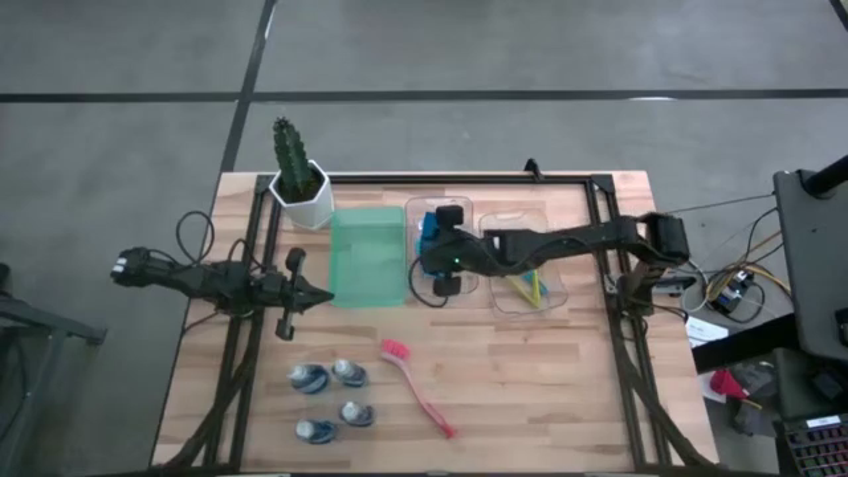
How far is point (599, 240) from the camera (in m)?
0.68
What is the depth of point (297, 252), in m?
0.87
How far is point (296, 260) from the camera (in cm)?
86.7
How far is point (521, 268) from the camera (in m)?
0.74
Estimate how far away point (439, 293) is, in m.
0.88
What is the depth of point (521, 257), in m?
0.73
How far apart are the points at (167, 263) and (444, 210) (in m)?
0.59
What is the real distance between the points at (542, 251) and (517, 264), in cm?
4.9
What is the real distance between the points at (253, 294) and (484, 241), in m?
0.47
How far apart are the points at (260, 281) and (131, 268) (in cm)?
27.8
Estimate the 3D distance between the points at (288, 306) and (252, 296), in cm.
7.7
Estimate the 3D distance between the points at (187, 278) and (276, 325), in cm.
22.5
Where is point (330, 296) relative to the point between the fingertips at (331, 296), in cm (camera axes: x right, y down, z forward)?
-0.2, -0.1, -0.5
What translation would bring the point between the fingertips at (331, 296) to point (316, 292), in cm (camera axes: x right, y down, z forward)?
-3.1, -0.9, -0.7
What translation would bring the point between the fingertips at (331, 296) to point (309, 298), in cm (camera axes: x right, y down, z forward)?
-4.3, 0.4, -1.4
